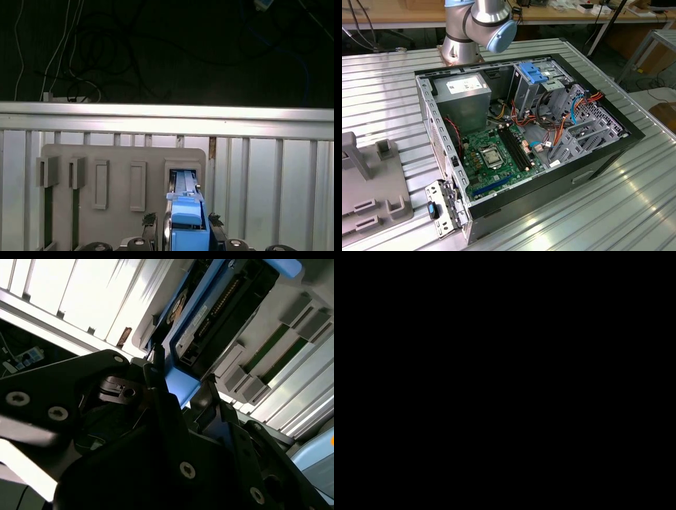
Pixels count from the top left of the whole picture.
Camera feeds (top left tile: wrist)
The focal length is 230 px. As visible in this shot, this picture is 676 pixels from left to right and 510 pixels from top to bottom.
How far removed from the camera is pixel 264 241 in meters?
0.279

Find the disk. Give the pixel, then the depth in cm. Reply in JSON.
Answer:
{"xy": [187, 234], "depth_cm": 12.2}

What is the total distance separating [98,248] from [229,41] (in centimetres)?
115.5

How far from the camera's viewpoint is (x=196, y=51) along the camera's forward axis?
43.99 inches

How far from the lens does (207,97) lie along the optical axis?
111.4 centimetres

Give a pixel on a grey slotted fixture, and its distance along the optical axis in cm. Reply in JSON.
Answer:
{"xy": [120, 158], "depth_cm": 27.9}

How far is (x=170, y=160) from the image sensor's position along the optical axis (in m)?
0.271

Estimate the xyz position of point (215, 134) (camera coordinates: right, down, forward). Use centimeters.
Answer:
(5.9, 1.1, 28.4)

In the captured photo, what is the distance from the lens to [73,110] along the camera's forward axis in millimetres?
292

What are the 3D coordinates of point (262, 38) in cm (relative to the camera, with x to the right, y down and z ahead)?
(45.2, -41.1, 110.1)

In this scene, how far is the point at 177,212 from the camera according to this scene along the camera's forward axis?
132mm

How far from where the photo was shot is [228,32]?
110.9 centimetres

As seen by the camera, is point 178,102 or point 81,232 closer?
point 81,232

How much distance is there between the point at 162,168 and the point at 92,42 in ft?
3.490

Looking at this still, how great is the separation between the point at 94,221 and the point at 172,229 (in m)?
0.189

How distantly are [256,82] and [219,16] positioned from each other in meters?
0.360

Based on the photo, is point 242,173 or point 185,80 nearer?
point 242,173

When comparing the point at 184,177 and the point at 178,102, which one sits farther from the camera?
the point at 178,102

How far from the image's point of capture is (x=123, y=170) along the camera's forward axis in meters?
0.278
